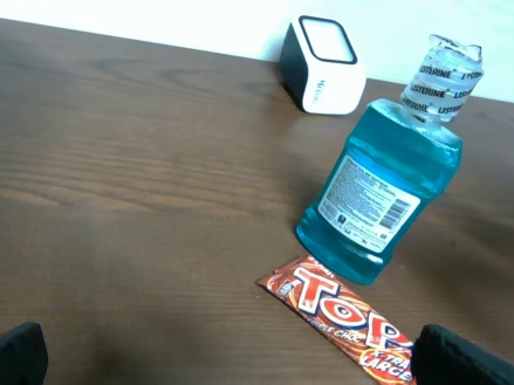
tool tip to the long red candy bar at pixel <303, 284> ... 7.8 inches
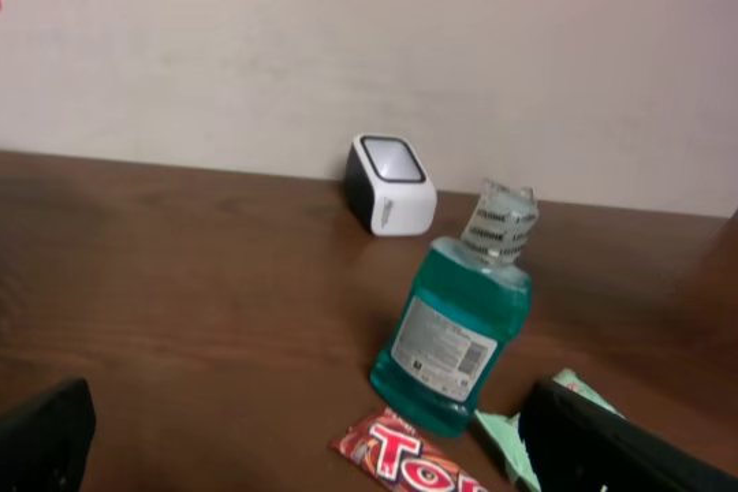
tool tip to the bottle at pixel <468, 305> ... 7.7 inches
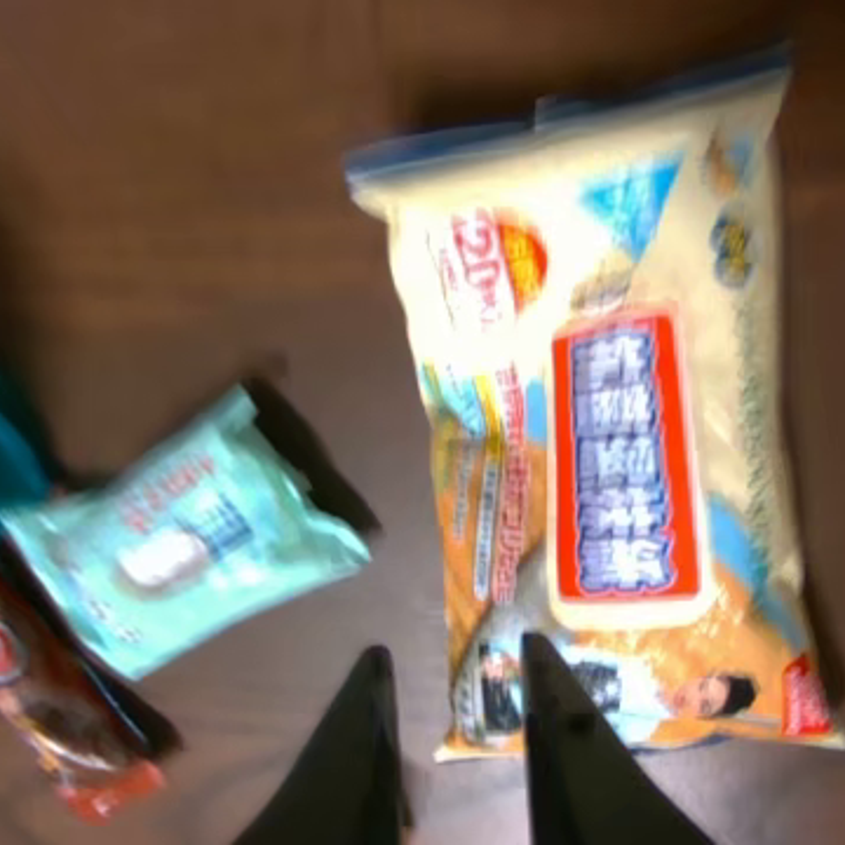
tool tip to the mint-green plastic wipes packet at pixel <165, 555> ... 8.4 inches
